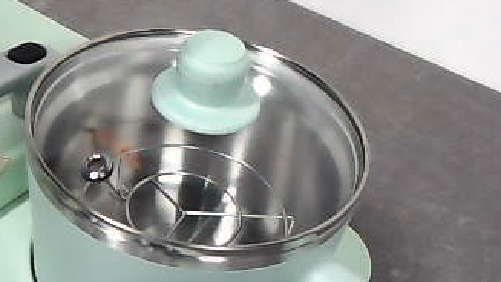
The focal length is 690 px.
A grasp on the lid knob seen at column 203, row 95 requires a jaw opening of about 0.042 m.
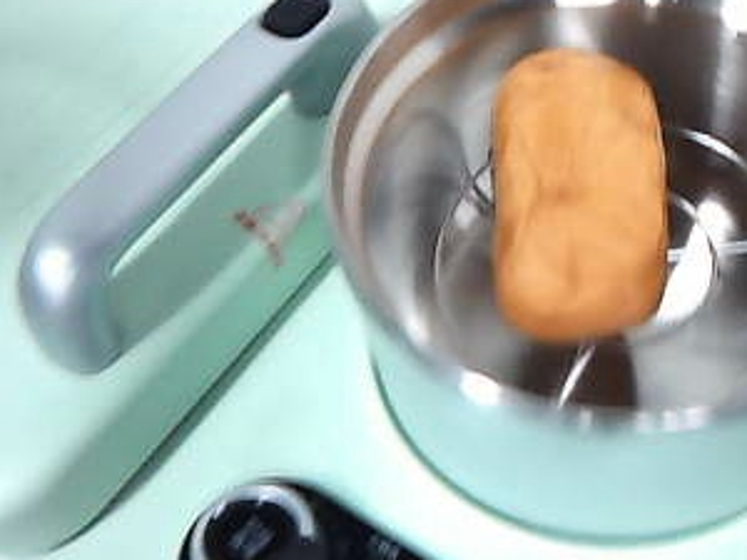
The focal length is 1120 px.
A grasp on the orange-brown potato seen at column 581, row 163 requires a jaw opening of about 0.044 m.
